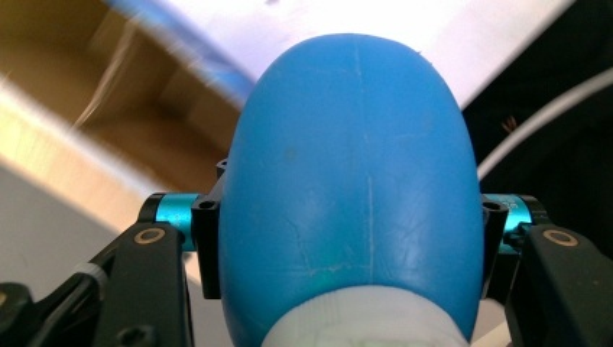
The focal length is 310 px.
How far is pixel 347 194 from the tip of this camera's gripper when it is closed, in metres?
0.05

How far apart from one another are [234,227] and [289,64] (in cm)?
4.2

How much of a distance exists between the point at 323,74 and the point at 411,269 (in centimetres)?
4.7

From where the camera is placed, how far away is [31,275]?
0.47 metres

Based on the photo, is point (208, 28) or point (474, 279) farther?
point (208, 28)

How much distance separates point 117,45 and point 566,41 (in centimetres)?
55.6

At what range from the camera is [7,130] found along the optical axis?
403 millimetres

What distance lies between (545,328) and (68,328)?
0.305 ft

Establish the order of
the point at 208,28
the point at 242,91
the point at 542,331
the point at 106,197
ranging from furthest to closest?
the point at 106,197
the point at 208,28
the point at 242,91
the point at 542,331

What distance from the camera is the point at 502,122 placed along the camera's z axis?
460 millimetres

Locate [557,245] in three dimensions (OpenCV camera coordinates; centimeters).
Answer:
(5.5, 1.6, 6.9)

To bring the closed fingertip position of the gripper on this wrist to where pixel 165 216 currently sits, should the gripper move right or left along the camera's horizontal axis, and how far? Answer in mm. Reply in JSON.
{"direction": "left", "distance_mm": 48}

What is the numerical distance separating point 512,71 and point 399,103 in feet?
1.50

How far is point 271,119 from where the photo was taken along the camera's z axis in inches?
2.83

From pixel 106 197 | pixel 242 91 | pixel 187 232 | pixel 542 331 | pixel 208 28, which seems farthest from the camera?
pixel 106 197

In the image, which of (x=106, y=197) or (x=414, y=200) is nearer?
(x=414, y=200)

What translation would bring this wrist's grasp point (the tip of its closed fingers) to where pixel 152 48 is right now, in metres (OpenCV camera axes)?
(-0.147, -0.113, 0.165)

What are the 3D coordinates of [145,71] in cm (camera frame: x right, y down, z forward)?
(-15.1, -9.6, 29.2)

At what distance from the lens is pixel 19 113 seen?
1.303 feet

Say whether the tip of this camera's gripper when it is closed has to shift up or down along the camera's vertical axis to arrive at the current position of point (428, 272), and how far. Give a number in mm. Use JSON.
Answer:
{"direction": "down", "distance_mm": 17}

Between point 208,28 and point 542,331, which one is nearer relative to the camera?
point 542,331

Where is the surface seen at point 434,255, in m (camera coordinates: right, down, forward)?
(0.025, 0.016, 0.062)

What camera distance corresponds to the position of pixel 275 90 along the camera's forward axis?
0.07 m

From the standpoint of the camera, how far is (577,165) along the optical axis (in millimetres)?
420

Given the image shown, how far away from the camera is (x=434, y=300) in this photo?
0.197 feet

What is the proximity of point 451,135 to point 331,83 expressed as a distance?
1.18 inches

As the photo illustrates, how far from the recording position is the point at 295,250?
0.202 ft
